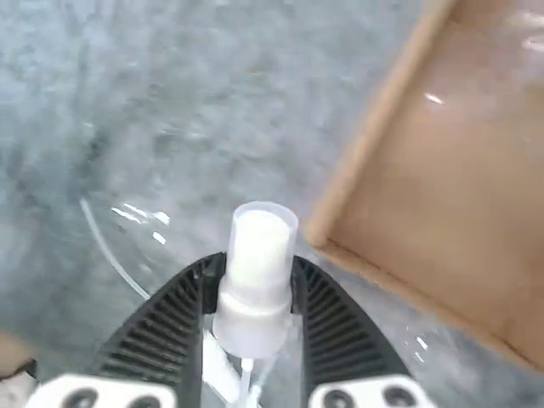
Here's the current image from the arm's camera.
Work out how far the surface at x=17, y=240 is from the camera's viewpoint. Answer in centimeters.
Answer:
It's about 25.6 centimeters away.
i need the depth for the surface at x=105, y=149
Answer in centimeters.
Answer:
I'd estimate 25.4 centimeters.
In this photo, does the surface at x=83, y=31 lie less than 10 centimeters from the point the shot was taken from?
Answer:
no
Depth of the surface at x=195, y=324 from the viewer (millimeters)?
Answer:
It's roughly 98 millimeters from the lens.
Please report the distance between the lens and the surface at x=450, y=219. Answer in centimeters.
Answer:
24.8 centimeters.
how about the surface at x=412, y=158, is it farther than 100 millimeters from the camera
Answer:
yes
